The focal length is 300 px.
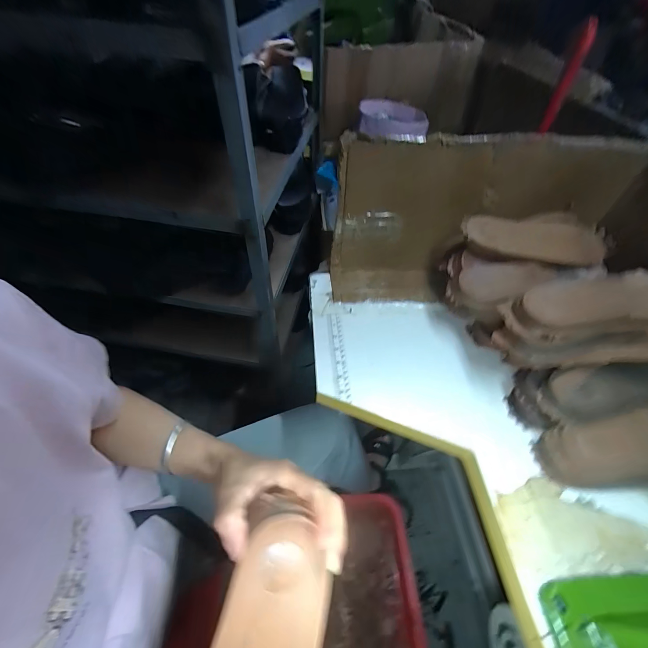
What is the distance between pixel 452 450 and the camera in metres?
0.41

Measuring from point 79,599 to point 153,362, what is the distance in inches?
33.99

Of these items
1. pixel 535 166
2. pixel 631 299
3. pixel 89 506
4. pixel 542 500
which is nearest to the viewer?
pixel 89 506

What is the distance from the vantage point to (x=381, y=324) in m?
0.54

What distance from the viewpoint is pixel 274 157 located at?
2.274ft

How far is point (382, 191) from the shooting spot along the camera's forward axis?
0.65 m

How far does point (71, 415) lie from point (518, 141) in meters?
0.65

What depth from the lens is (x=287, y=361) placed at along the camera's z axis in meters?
1.08

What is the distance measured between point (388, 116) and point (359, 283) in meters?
0.52

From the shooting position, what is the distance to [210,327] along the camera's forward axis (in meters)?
0.79

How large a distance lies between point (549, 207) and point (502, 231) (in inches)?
4.46

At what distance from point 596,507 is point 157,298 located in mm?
850

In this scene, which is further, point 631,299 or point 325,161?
point 325,161

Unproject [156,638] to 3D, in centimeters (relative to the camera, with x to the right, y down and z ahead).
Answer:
(-18.6, 34.8, 33.4)

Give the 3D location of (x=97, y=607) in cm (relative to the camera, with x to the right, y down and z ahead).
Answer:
(-19.6, 24.5, 26.1)

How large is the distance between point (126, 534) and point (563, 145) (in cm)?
76.9

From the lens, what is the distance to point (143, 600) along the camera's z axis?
32.1cm

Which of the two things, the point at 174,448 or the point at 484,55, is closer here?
the point at 174,448

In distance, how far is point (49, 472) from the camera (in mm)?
207

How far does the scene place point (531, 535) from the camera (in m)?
0.35

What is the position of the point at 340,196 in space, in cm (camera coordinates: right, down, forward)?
(2.8, -21.5, 51.0)

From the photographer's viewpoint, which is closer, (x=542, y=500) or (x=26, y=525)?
(x=26, y=525)

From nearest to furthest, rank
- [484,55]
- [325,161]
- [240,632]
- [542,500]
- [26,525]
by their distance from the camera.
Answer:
[26,525], [240,632], [542,500], [325,161], [484,55]
